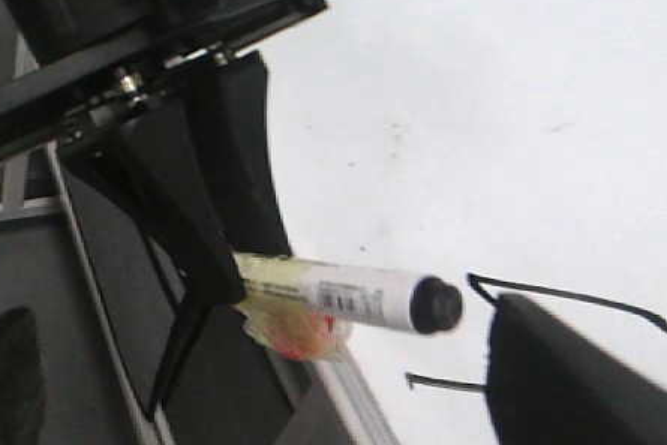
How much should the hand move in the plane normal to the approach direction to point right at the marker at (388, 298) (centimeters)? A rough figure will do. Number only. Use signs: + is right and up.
[3, -3]
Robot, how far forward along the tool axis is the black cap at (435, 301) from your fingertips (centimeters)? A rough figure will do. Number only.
6
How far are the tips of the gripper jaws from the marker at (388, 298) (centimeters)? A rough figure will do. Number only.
8
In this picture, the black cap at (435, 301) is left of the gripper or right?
right
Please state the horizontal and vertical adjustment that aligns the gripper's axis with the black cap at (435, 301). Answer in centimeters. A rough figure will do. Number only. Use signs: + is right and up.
[4, -3]
